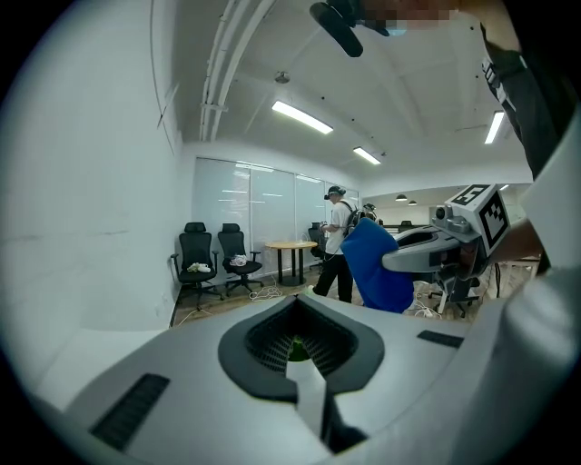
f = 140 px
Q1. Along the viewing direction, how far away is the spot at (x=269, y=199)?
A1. 2841 mm

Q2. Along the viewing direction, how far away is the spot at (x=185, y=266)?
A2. 1716 mm

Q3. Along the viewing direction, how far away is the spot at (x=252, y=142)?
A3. 2539 mm

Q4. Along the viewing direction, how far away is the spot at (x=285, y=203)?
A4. 3072 mm

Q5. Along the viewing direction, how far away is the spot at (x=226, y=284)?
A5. 2201 mm

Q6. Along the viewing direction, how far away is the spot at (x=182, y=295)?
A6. 1647 mm

